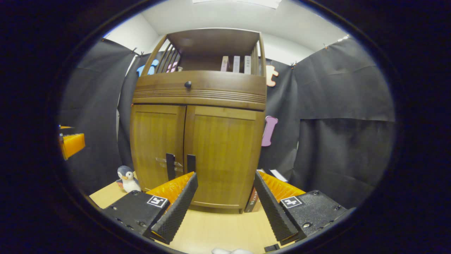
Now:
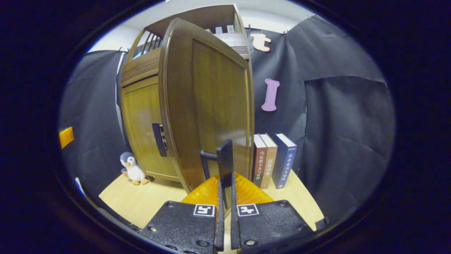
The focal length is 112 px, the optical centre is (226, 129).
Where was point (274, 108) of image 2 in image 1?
[269, 143]
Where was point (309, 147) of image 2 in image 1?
[296, 178]
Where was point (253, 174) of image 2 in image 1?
[248, 200]
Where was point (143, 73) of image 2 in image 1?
[161, 98]
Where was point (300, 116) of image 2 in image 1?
[291, 151]
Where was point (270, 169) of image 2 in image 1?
hidden
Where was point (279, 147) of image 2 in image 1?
hidden
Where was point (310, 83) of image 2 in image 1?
[305, 121]
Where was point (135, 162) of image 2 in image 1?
[133, 177]
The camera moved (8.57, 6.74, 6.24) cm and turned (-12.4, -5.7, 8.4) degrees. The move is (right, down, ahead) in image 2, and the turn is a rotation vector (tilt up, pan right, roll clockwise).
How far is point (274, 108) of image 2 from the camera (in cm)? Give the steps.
Same point in image 1: (269, 143)
Lens distortion: too large to triangulate
Estimated depth: about 87.1 cm
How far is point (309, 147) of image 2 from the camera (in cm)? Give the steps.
Same point in image 1: (296, 178)
Lens distortion: too large to triangulate
Estimated depth: about 79.3 cm
